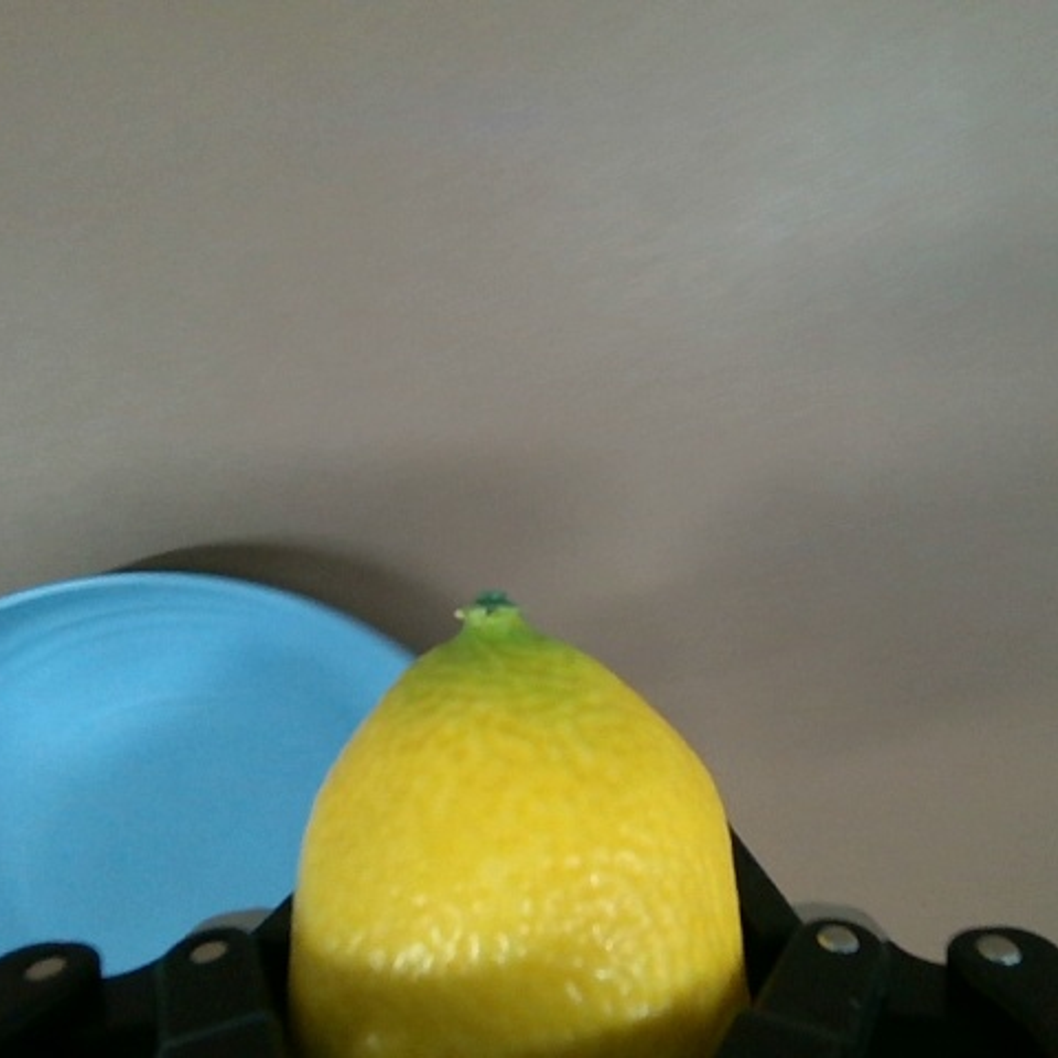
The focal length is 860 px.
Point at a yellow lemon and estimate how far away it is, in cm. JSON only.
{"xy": [521, 862], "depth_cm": 9.3}
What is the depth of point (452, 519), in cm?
23.8
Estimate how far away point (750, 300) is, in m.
0.236
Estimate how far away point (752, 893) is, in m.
0.128
